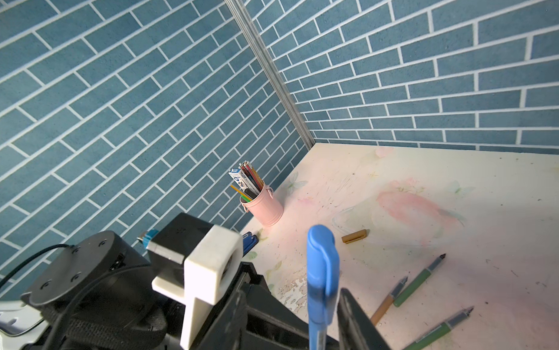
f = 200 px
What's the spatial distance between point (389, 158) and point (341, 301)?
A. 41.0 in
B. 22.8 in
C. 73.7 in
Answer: B. 22.8 in
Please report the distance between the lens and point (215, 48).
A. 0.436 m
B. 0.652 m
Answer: B. 0.652 m
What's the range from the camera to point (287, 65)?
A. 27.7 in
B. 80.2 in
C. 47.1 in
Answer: A. 27.7 in
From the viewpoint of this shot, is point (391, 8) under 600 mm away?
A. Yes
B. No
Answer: A. Yes
